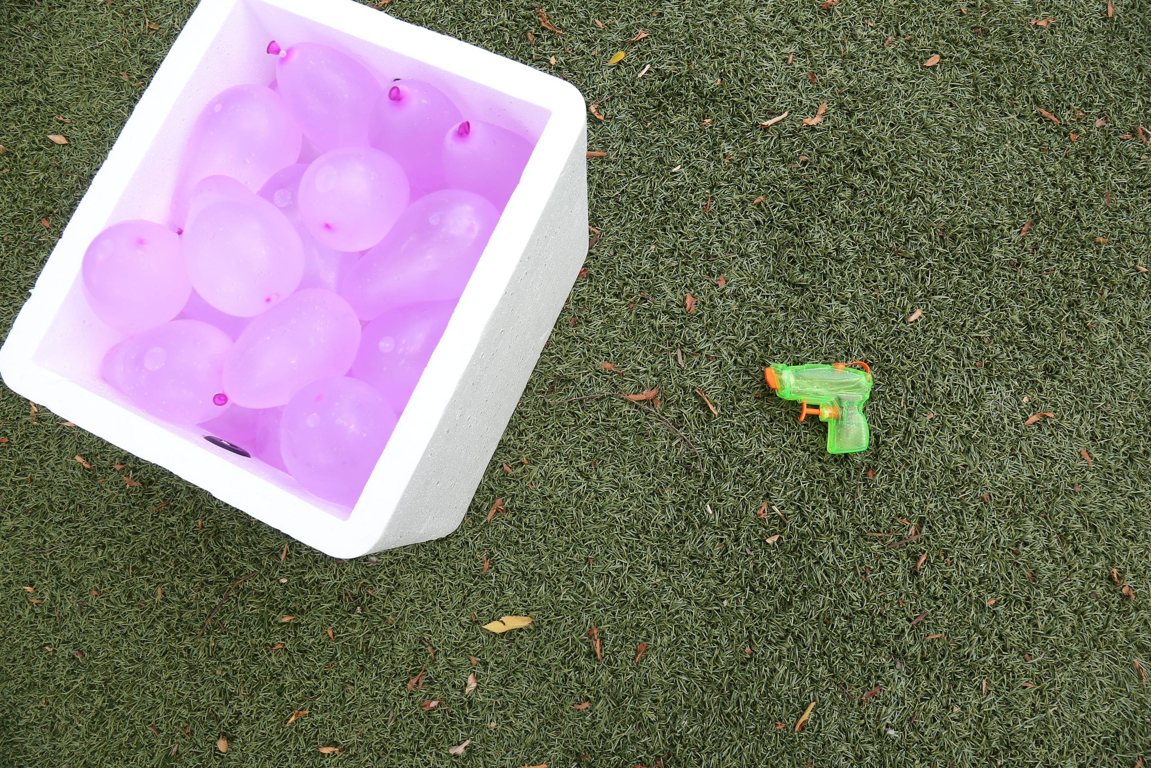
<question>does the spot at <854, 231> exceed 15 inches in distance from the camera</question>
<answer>Yes</answer>
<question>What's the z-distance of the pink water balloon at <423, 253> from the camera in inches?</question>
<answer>About 21.4 inches</answer>
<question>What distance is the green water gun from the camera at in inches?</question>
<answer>About 29.6 inches</answer>
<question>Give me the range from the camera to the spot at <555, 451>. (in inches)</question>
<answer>About 30.6 inches</answer>
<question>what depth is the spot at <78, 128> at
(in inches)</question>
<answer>About 33.5 inches</answer>
